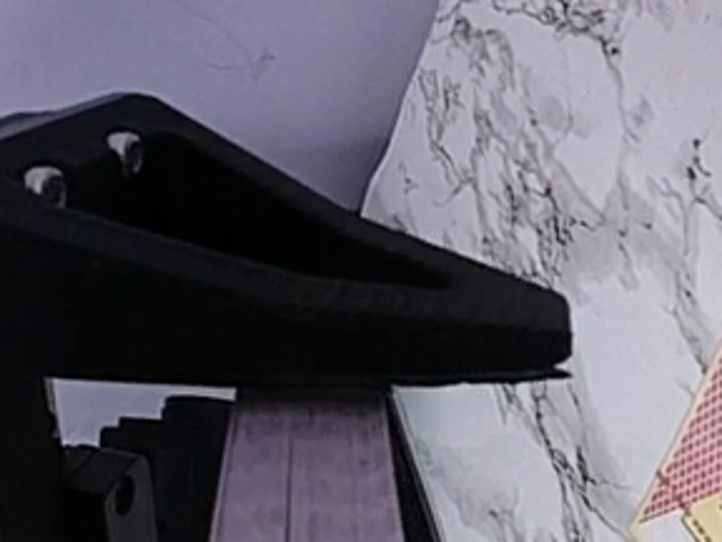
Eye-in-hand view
I want to know how far the surface at 500,432 is from the camera. Use a full sentence.
Answer: The surface at 500,432 lies at roughly 369 millimetres from the camera.
Out of the surface at 627,412 and the surface at 520,432, which one is the farther away? Use a full sentence.
Answer: Comparing the surface at 627,412 with the surface at 520,432, the object at greater depth is the surface at 520,432.
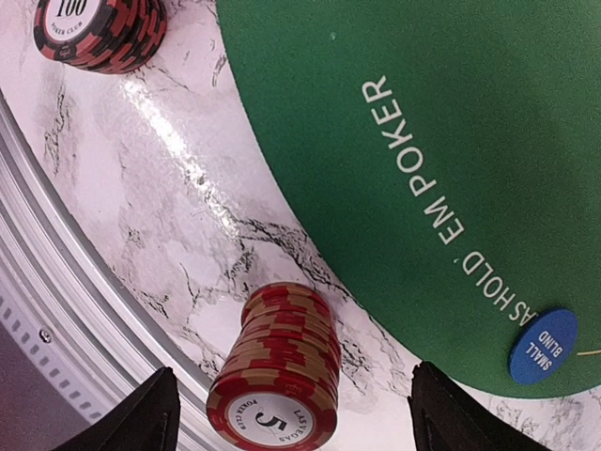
I want to know how far the surface at 300,418 is from the camera. Use a full sentence.
Answer: The surface at 300,418 lies at roughly 82 millimetres from the camera.
